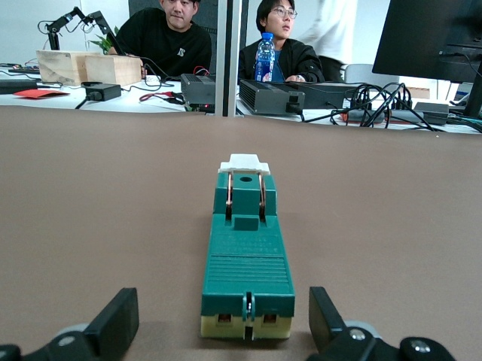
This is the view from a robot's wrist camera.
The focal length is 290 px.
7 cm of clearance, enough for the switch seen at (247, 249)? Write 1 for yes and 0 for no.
1
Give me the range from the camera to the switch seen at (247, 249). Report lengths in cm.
15.5
